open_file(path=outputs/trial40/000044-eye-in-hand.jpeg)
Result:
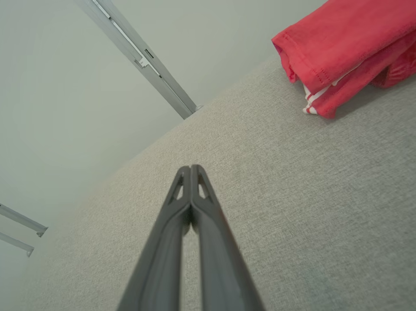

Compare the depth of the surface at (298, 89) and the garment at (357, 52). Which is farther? It would be the surface at (298, 89).
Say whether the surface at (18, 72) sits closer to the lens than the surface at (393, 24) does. no
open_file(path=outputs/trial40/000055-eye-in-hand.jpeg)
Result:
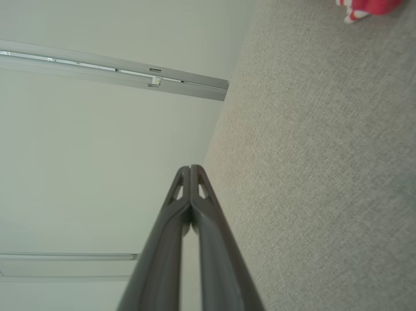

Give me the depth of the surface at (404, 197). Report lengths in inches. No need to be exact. I'd estimate 5 inches.
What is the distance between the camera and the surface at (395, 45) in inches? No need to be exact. I'd say 5 inches.
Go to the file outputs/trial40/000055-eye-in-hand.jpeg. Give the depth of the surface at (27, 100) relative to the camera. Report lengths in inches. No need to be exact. Looks like 23 inches.
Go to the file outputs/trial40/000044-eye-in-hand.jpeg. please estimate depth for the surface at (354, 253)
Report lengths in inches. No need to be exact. Estimated at 6 inches.
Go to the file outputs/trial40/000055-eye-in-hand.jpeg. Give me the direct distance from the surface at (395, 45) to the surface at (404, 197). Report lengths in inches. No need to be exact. Best guess: 4 inches.
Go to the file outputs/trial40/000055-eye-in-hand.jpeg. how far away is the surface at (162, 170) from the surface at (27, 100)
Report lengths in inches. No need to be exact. That's roughly 20 inches.
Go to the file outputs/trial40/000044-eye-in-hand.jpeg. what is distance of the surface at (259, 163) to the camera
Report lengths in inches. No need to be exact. About 10 inches.
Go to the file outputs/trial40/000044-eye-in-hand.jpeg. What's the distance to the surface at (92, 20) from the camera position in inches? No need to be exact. Roughly 23 inches from the viewpoint.
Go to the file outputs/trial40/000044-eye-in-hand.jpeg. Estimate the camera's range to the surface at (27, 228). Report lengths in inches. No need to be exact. The camera is 40 inches from the surface at (27, 228).
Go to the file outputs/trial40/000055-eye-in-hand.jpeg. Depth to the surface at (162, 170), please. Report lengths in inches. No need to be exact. It's 34 inches away.
